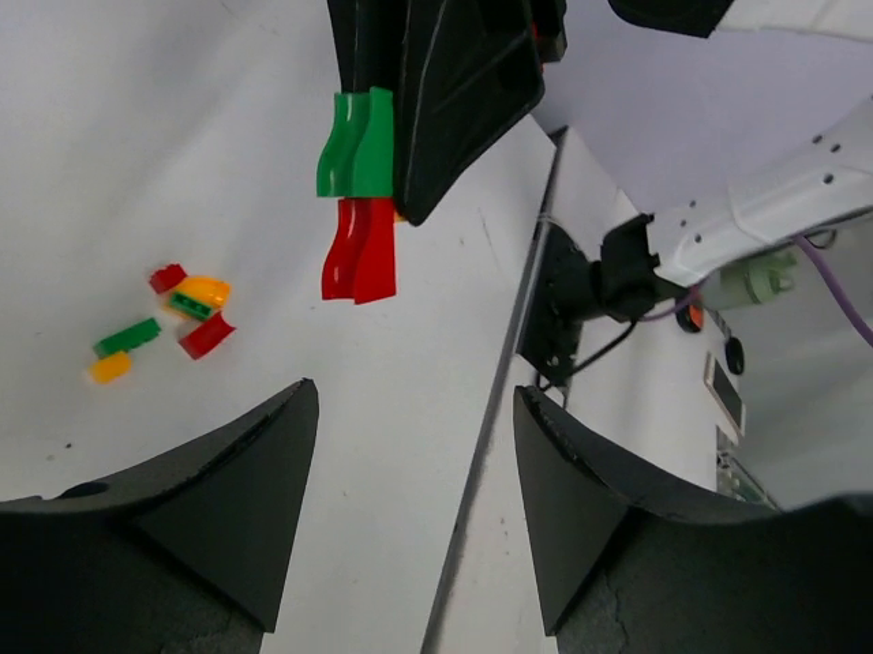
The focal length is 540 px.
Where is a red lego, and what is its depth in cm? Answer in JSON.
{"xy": [205, 339], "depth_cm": 32.3}
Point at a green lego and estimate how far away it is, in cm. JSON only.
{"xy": [128, 339], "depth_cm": 29.3}
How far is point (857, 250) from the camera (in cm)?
81.9
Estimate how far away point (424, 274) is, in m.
0.490
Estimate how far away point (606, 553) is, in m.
0.071
